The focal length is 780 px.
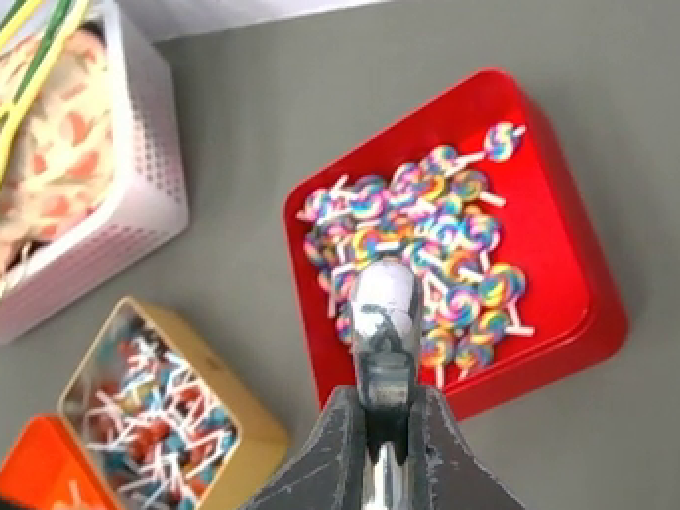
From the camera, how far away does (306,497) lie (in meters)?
0.095

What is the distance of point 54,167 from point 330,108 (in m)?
0.235

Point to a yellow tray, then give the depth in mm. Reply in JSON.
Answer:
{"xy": [254, 433], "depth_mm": 537}

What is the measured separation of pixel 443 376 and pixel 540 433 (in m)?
0.074

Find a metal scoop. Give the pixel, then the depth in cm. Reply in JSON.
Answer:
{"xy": [383, 310], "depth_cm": 11.6}

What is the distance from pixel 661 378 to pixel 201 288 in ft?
1.281

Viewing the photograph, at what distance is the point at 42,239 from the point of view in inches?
27.78

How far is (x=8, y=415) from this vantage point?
78.8 cm

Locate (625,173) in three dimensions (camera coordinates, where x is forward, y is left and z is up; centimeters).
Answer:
(46.2, -17.4, 5.0)

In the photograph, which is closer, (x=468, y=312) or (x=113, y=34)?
(x=468, y=312)

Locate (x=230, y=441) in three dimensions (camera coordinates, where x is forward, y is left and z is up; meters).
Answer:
(0.575, 0.079, -0.138)

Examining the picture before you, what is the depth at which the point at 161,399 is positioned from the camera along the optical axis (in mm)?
627

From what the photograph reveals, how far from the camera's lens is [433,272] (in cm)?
49.8

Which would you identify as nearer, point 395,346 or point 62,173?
point 395,346

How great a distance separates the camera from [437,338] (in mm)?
494

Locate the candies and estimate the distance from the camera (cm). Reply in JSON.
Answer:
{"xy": [425, 239], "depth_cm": 51.0}

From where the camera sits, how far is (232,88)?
72.3 centimetres

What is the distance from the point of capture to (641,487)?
0.401m

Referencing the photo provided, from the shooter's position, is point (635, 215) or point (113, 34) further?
point (113, 34)

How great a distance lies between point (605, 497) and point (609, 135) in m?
0.219

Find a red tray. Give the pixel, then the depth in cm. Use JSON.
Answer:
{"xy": [573, 340], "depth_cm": 39.9}
